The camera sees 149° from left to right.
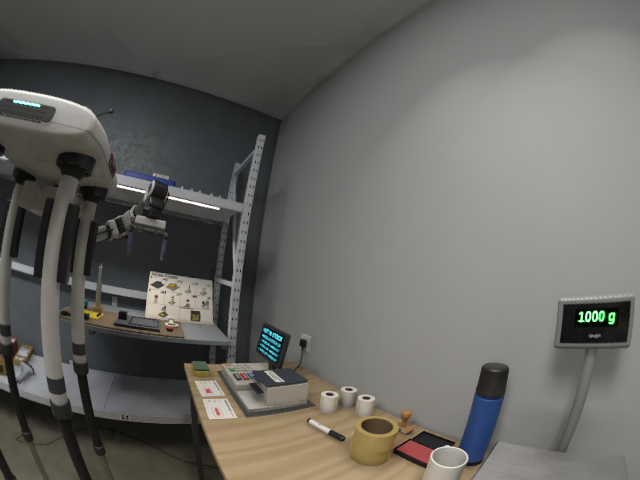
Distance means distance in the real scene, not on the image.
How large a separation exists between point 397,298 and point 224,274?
131.1 centimetres

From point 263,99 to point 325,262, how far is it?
4.938ft

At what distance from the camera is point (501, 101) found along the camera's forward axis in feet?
1.74

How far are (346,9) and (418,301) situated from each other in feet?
4.83

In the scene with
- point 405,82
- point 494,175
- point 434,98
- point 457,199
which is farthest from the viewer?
point 405,82

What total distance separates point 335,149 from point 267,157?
0.92 meters

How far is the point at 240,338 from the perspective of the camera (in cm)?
169.1

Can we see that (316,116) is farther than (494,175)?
Yes

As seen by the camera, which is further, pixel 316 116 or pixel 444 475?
pixel 316 116

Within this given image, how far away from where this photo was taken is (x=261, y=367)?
3.028ft

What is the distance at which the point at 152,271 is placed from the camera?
1378 mm

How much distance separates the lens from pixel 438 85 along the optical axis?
0.74 m

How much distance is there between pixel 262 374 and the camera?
2.382ft

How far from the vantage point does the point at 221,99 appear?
5.698 feet

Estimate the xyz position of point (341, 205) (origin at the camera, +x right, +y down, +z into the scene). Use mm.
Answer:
(98, -157, 1115)

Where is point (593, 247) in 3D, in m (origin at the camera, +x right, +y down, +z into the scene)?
(0.617, 0.017, 0.307)

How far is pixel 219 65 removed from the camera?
4.495 feet

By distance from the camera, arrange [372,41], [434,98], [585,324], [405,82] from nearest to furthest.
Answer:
[585,324]
[434,98]
[405,82]
[372,41]

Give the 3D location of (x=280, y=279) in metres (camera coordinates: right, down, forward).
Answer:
(-0.241, 0.241, 1.478)

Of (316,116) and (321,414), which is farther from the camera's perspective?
(316,116)

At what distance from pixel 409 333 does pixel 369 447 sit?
0.39 meters

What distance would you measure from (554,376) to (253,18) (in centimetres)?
198.1

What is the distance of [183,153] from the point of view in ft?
5.09
